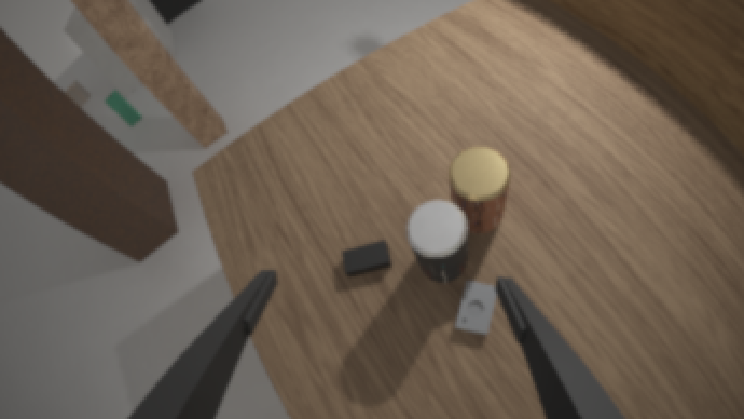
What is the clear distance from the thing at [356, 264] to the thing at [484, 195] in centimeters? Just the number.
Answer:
10
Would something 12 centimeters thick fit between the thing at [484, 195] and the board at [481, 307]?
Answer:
No
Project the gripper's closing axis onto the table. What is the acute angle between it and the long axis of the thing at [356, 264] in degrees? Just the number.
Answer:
13
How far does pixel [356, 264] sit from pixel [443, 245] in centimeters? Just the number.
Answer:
16
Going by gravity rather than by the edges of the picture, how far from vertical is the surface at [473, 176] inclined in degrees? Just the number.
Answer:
90
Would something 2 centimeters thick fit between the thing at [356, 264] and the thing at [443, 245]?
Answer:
Yes
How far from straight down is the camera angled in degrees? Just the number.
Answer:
29
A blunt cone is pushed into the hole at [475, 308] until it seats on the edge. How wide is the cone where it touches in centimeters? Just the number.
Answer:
2
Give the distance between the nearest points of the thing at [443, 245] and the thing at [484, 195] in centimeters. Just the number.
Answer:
2
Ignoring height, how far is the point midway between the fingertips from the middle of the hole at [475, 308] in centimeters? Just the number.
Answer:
6
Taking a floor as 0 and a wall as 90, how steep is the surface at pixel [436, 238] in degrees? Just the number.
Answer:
0
